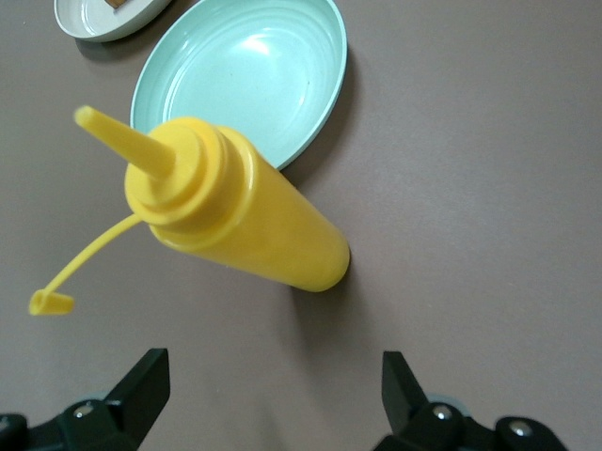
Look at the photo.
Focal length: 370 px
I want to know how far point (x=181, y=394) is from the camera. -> Point (x=181, y=394) sits 26.1 cm from the camera.
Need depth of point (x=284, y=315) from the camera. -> Along the camera's viewing axis, point (x=284, y=315) is 24.8 cm out.
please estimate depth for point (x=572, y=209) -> The distance from the camera to point (x=572, y=209) is 20.2 cm.
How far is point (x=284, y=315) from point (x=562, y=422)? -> Measured point to point, point (x=284, y=315) and point (x=562, y=422) are 16.2 cm apart.
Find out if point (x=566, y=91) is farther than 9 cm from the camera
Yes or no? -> yes
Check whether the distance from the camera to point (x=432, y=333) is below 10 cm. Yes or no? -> no
